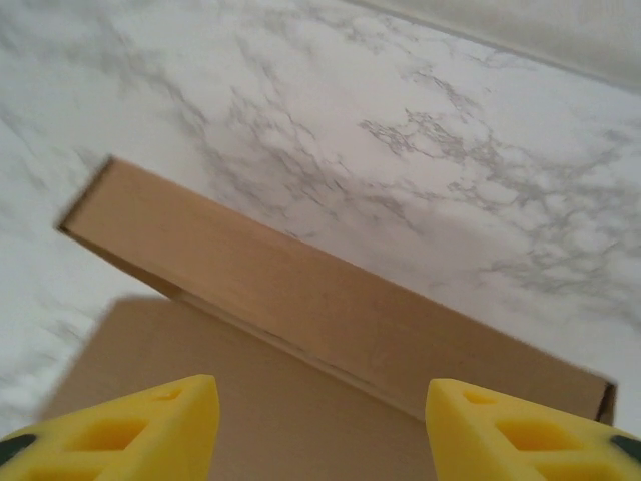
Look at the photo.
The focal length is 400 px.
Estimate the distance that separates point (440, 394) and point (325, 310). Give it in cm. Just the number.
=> 11.1
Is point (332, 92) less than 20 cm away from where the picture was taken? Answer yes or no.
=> No.
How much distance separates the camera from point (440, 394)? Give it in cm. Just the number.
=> 8.3
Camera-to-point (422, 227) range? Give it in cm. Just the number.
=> 37.7
